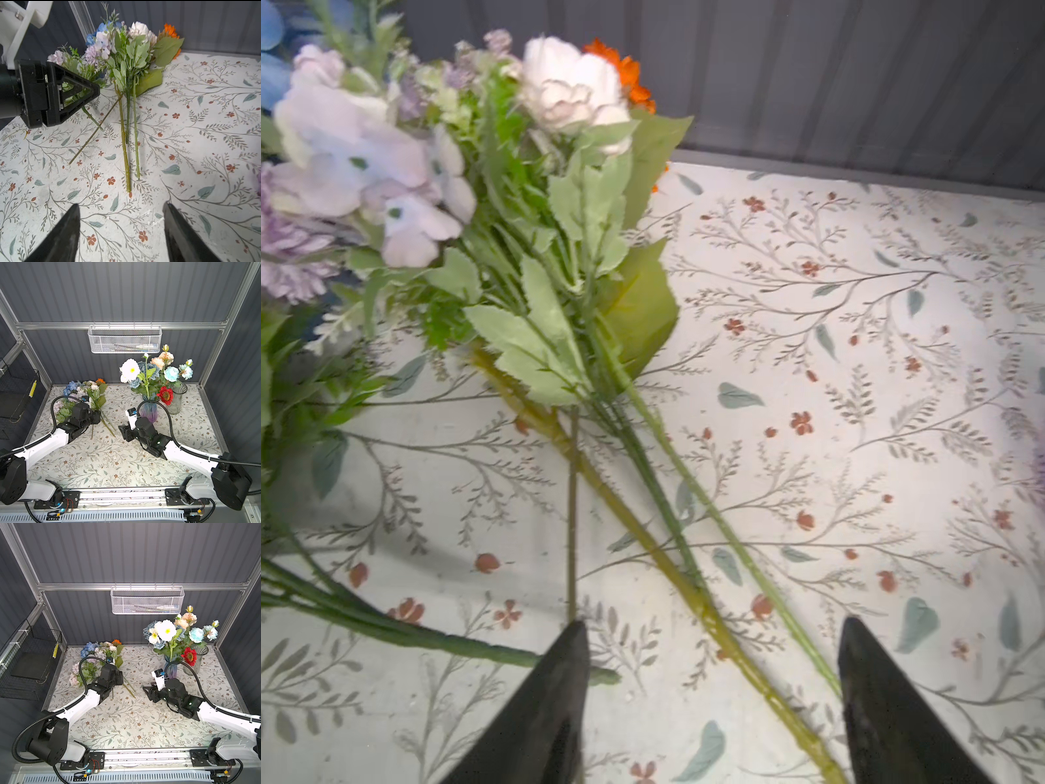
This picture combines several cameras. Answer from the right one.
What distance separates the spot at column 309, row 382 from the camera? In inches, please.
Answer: 9.6 in
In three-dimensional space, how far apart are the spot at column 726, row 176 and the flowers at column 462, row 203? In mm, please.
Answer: 265 mm
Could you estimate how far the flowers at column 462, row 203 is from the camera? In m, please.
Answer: 0.189 m
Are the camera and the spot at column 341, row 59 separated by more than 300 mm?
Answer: no
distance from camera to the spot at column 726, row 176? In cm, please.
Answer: 38.5 cm
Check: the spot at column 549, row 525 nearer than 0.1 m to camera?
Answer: no
